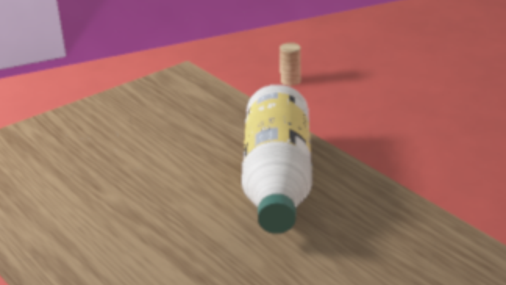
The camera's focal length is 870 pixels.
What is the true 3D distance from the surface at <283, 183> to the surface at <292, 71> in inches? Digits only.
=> 10
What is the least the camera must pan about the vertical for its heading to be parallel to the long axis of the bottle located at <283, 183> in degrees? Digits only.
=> 3
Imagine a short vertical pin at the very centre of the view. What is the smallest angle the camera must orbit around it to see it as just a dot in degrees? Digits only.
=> 58
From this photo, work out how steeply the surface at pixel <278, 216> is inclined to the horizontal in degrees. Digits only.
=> 90
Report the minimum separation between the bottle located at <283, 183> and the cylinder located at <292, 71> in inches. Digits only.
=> 4
